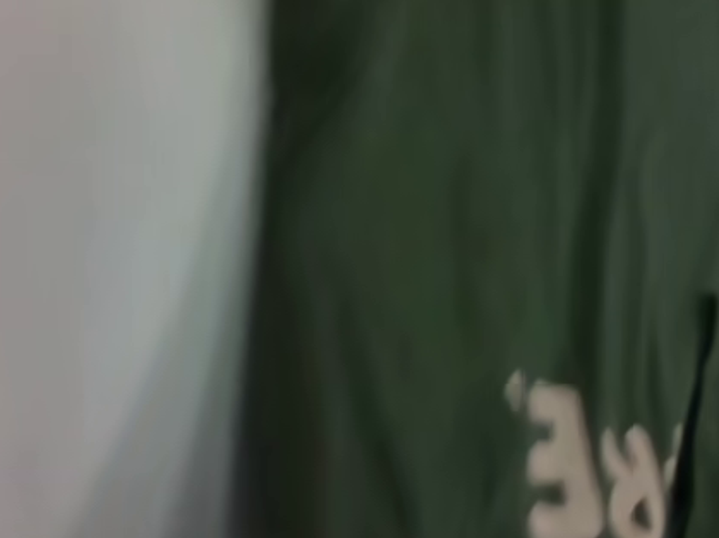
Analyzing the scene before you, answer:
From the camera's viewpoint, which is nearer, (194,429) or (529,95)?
(194,429)

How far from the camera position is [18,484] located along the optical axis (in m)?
0.178

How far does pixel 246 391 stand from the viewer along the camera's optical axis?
23.0cm

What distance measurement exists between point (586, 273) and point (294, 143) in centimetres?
17.6

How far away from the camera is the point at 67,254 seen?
0.193 meters

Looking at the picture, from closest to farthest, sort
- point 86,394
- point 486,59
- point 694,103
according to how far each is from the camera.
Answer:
point 86,394, point 486,59, point 694,103

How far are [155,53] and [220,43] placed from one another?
2.2cm

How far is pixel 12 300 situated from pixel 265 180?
0.077m

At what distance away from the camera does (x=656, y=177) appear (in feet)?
1.616

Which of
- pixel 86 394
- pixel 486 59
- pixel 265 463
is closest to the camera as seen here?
pixel 86 394

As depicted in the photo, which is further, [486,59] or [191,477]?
[486,59]

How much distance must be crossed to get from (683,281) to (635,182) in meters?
0.081

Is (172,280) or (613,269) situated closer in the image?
(172,280)

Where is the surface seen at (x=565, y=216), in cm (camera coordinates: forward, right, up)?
(37.7, 7.5, 1.9)

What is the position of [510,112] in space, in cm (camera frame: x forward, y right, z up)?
(34.9, 5.0, 5.2)

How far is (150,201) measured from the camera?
0.697ft

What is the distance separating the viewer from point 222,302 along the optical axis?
22.7 cm

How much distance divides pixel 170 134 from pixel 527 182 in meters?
0.163

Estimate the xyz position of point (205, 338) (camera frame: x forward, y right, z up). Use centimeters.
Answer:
(22.1, -3.2, -1.5)

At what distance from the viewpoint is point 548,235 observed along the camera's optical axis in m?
0.361

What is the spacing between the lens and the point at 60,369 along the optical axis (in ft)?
0.617

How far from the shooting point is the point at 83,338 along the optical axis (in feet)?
0.634

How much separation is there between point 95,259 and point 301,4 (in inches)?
3.63
